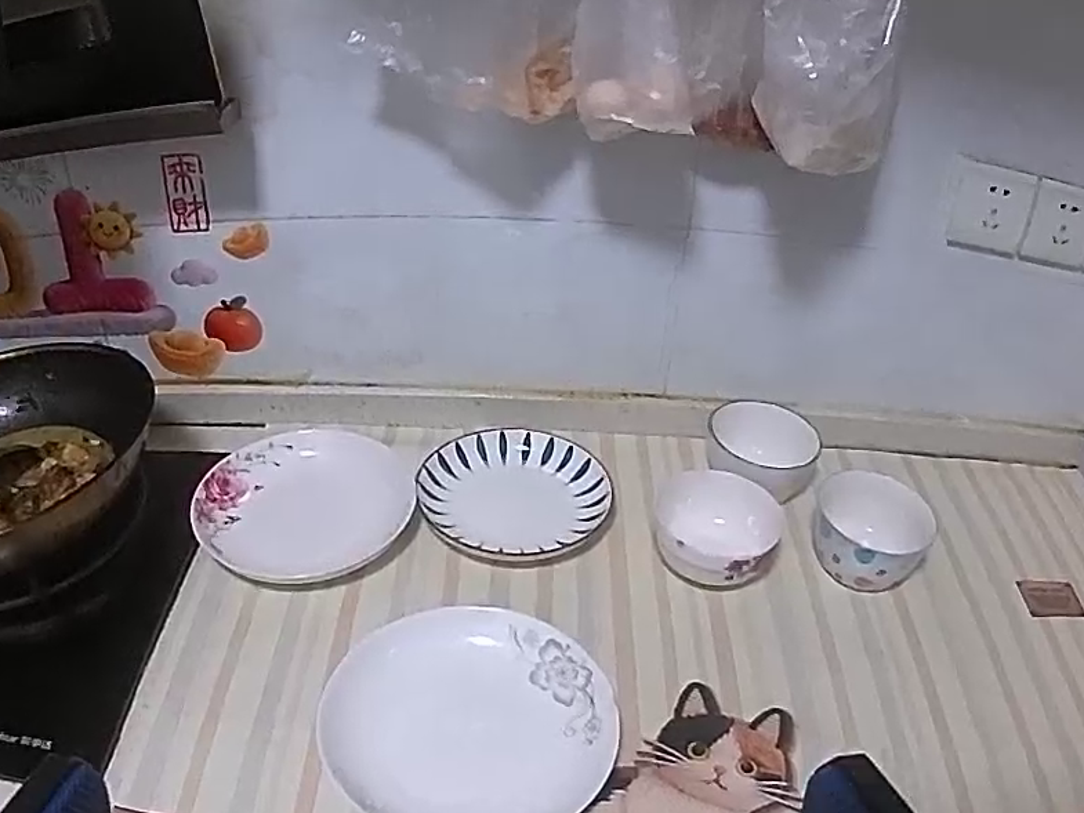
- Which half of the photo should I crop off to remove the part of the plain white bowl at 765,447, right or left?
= right
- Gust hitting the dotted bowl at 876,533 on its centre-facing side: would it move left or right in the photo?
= right
